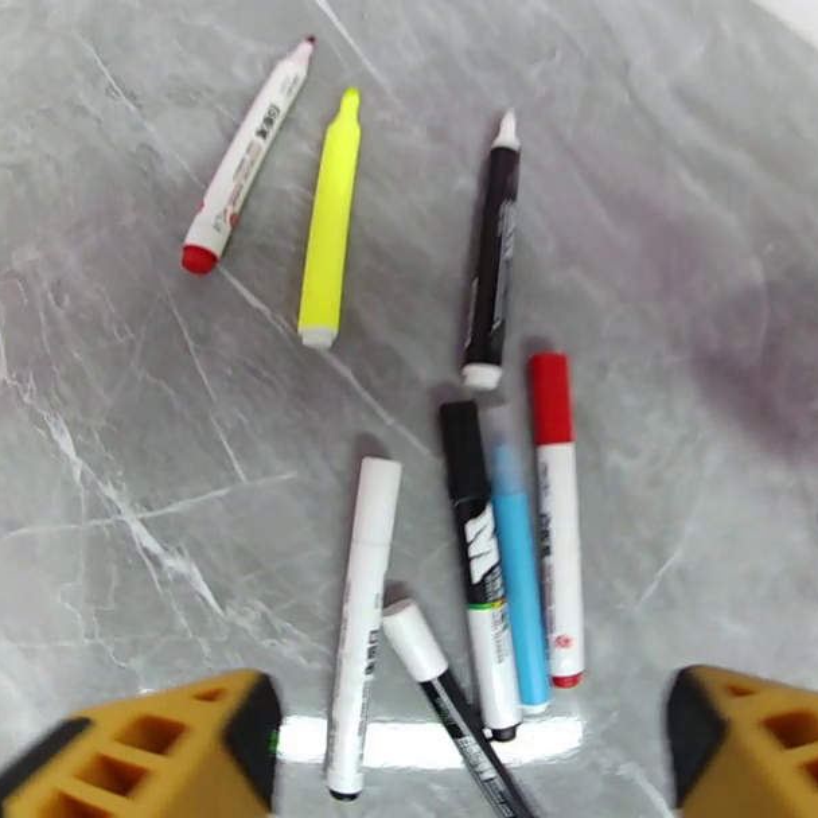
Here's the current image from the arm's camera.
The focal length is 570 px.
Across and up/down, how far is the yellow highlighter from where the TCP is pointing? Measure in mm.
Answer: 61 mm left, then 63 mm up
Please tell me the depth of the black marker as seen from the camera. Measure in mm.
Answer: 227 mm
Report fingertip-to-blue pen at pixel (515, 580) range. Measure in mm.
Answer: 131 mm
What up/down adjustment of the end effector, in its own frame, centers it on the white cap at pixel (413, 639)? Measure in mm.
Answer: 82 mm down
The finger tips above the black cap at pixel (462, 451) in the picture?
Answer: no
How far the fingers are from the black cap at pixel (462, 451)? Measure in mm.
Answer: 134 mm
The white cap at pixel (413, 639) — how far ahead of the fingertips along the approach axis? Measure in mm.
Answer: 85 mm
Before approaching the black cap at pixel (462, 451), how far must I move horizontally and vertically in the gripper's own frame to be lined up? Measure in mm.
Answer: 9 mm left, then 25 mm down
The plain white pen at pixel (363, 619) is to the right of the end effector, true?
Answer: no
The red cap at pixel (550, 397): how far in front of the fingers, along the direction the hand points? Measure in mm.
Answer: 153 mm
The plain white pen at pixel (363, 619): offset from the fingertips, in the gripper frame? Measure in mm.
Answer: 45 mm left, then 70 mm down, then 84 mm forward
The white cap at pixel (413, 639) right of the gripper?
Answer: no
